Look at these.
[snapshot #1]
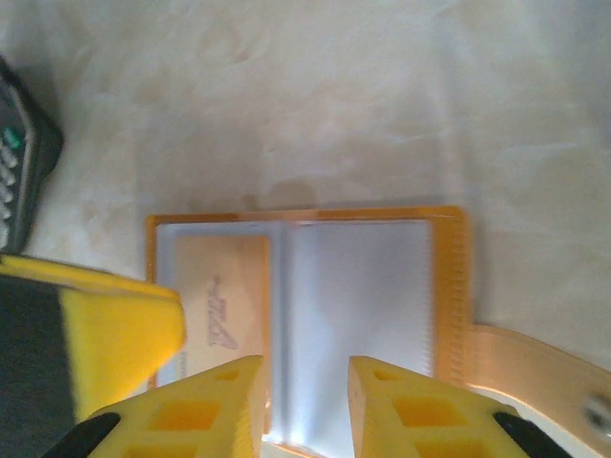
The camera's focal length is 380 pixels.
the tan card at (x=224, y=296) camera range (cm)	17.3
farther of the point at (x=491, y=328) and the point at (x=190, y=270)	point at (x=190, y=270)
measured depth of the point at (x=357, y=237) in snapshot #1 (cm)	14.5
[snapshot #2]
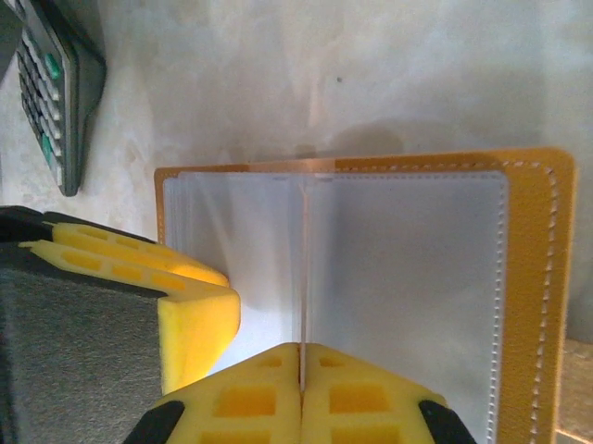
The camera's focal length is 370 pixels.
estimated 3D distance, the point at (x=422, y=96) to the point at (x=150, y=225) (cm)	15.8
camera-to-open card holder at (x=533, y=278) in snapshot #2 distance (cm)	7.6
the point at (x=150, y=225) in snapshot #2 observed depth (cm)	19.9
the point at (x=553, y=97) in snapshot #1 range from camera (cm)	11.7
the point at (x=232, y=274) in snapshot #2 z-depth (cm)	14.2
